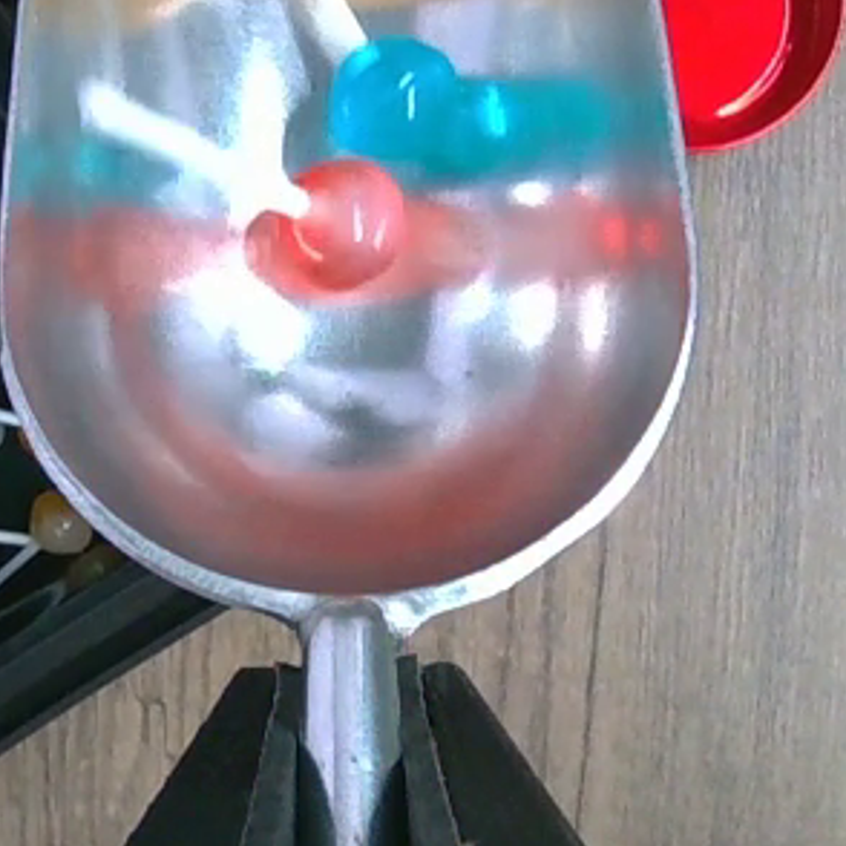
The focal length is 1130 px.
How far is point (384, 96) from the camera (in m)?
0.110
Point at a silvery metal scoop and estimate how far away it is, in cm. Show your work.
Location: (338, 461)
Opposite edges: (3, 350), (692, 301)
Apparent size = √((692 - 3)² + (350 - 301)²) = 691 px
True size ≈ 5.7 cm
Distance from the camera = focal length × true size / apparent size = 1130 × 5.7 / 691 = 9.3 cm
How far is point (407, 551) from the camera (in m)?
0.088
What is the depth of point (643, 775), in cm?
26.2
